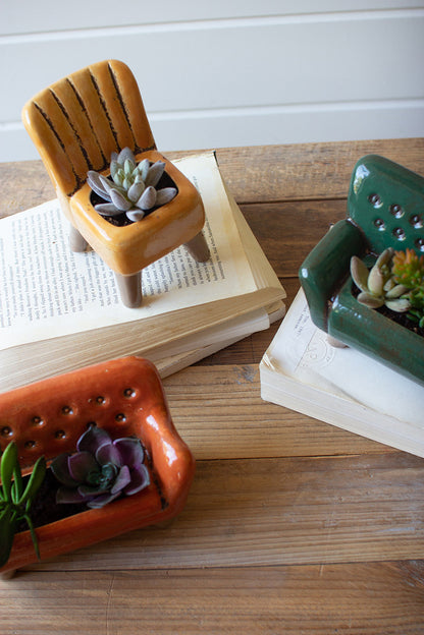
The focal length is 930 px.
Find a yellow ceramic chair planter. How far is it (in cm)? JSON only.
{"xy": [90, 146], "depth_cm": 59.2}
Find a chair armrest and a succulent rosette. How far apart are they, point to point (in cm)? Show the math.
Chair armrest: at (329, 268), depth ≈ 54.1 cm
Succulent rosette: at (100, 469), depth ≈ 51.1 cm
Offset across the image ≈ 17.2 cm
Depth offset = 54.1 − 51.1 = 3.0 cm
Total distance = √(offset across the image² + depth offset²) = √(17.2² + 3.0²) = 17.5 cm
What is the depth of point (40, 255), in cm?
64.7
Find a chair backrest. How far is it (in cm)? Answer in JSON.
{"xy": [87, 122], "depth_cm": 58.5}
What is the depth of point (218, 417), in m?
0.58
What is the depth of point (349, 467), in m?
0.56
